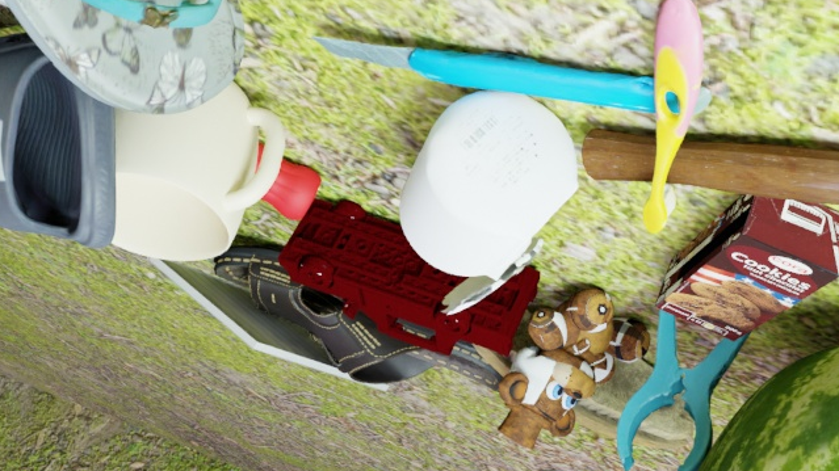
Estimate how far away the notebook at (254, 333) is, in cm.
105.2
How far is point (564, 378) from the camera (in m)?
0.784
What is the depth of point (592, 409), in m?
0.871
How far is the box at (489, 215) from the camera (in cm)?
64.8
